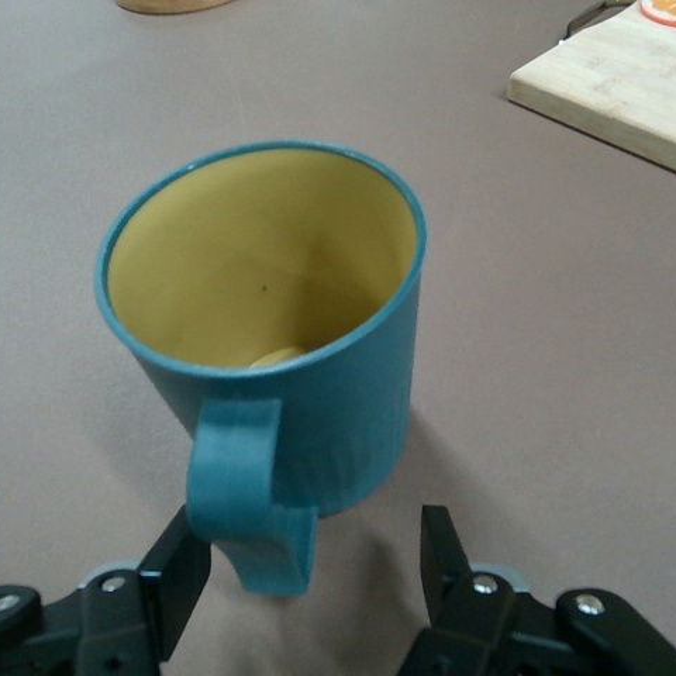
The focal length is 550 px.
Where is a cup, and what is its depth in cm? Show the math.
Position in the image: (257, 275)
Edge pixels: (216, 153), (360, 498)
Apparent size = √((360 − 216)² + (498 − 153)²) = 374 px
Real size ≈ 11.6 cm
Depth = focal length × real size / apparent size = 550 × 11.6 / 374 = 17.1 cm
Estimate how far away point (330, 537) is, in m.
0.186
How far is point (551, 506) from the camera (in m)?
0.187
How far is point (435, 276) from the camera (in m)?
0.256
